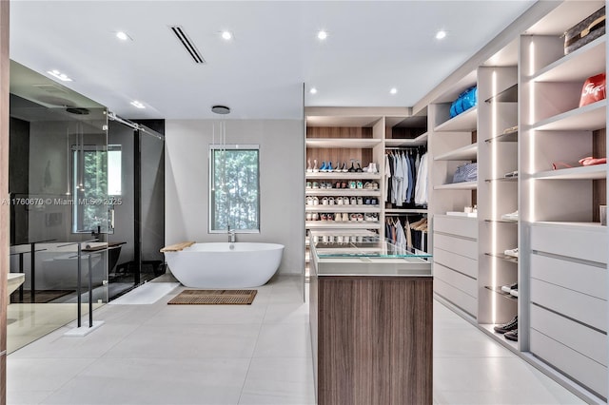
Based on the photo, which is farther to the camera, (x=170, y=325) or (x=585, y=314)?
(x=170, y=325)

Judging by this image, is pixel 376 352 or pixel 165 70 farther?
pixel 165 70

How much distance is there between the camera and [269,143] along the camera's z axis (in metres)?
5.55

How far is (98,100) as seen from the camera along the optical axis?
176 inches

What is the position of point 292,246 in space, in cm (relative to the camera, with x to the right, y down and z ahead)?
(-19, 72, 552)

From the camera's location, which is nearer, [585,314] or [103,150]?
[585,314]

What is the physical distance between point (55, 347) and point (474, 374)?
3169 mm

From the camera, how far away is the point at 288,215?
551cm

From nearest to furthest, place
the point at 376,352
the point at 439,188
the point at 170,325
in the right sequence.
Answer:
the point at 376,352, the point at 170,325, the point at 439,188

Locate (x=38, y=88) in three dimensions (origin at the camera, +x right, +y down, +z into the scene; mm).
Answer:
(-2266, -969, 2896)

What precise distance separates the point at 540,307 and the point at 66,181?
13.1 feet

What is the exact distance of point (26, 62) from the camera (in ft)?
10.4

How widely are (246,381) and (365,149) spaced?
406 centimetres

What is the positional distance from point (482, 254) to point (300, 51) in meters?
2.46

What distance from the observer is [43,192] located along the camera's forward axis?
2857 millimetres

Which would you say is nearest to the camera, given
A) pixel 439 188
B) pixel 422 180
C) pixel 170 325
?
pixel 170 325

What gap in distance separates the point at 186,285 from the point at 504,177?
400cm

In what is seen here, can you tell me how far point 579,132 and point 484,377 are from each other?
188cm

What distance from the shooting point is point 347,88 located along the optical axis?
4027mm

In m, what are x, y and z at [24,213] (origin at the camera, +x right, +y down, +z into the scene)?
(-2.20, 0.09, 2.67)

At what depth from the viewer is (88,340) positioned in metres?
2.86

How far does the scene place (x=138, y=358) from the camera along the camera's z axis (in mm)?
2508

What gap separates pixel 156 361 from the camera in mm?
2463
